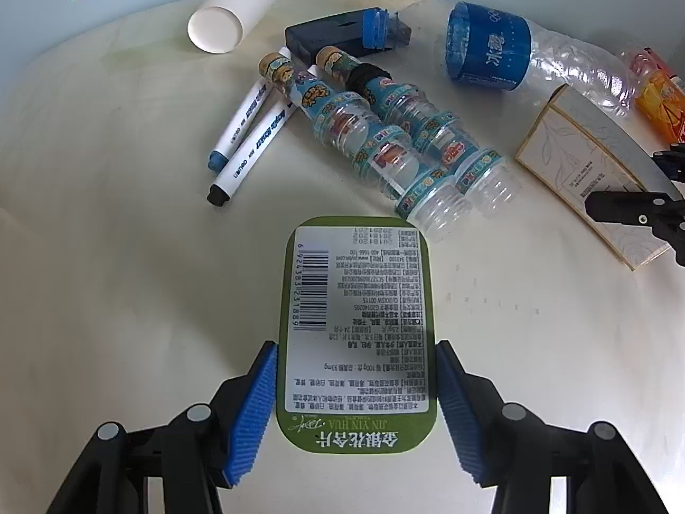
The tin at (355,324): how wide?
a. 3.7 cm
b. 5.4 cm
b

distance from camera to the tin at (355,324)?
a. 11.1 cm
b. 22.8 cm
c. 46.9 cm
a

